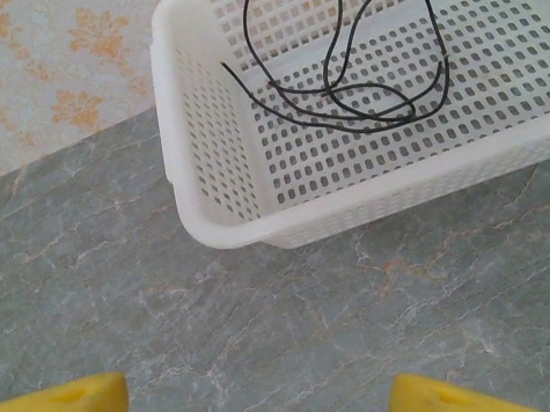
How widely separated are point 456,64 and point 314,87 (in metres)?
0.122

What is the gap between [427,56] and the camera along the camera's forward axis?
15.77 inches

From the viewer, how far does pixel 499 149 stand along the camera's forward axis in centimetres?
23.5

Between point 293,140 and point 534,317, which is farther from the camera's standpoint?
point 293,140

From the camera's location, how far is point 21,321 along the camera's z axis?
408 mm

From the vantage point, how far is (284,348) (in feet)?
1.061

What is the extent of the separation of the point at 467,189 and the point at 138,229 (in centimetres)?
28.2

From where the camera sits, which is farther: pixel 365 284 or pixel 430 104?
pixel 430 104

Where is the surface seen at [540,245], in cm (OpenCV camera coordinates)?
(17.7, 2.7, 30.5)

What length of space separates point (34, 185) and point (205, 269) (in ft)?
0.826

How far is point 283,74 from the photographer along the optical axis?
440 millimetres

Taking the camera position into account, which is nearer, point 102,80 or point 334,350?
point 334,350

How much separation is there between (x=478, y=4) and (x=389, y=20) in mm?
76

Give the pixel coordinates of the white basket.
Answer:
[232, 227]

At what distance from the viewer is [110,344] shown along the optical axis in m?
0.368

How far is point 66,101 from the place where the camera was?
0.462 m

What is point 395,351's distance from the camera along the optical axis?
0.301 m

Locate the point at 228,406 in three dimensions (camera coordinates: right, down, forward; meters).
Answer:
(-0.033, 0.143, 0.315)
